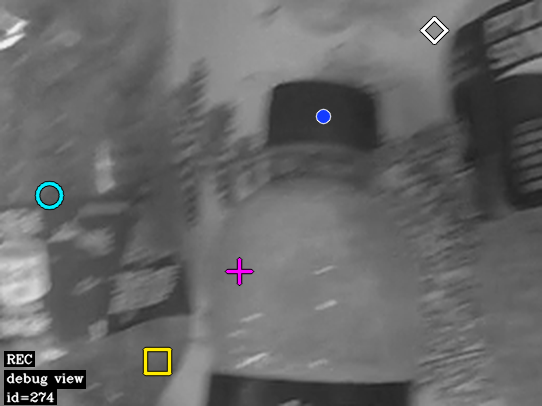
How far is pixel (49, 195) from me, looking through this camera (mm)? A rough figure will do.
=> 188
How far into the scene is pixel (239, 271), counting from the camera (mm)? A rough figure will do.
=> 201
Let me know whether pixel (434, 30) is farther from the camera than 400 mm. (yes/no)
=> No.
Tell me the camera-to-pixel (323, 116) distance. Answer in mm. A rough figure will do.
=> 205
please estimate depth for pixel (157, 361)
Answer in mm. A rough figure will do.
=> 196
